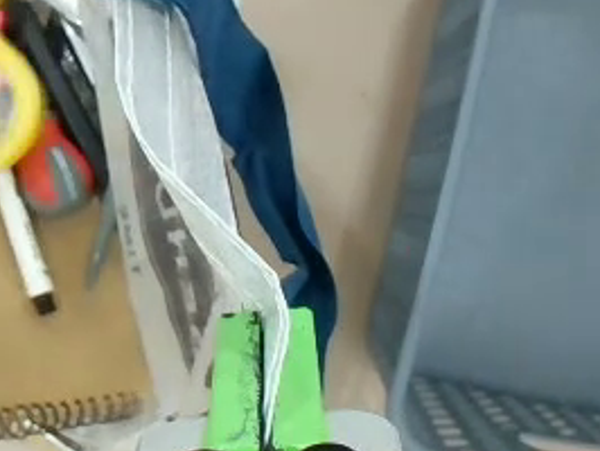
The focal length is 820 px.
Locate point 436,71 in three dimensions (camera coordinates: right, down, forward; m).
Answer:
(0.064, -0.071, 0.375)

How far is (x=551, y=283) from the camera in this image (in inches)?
16.59

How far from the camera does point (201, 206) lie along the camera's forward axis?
144 mm

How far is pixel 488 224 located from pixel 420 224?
0.368ft

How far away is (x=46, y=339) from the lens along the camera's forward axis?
340 mm

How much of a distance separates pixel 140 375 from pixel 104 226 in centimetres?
7.5

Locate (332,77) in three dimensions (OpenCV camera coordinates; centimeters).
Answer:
(1.7, -7.3, 40.4)

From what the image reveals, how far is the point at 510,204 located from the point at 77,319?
0.22m

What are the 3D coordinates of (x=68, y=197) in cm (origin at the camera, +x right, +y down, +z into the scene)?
(-9.9, -1.2, 34.2)

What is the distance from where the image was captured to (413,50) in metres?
0.41

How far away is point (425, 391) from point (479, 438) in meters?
0.05

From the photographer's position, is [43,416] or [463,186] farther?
[463,186]

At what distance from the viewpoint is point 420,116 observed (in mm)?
384

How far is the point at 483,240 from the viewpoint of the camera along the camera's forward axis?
0.42m

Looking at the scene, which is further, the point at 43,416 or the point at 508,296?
the point at 508,296

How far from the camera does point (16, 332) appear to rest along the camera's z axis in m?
0.33

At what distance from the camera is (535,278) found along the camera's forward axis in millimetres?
420

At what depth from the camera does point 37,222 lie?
34.8cm

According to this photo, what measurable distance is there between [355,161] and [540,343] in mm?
139

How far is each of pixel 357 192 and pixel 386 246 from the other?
32 millimetres
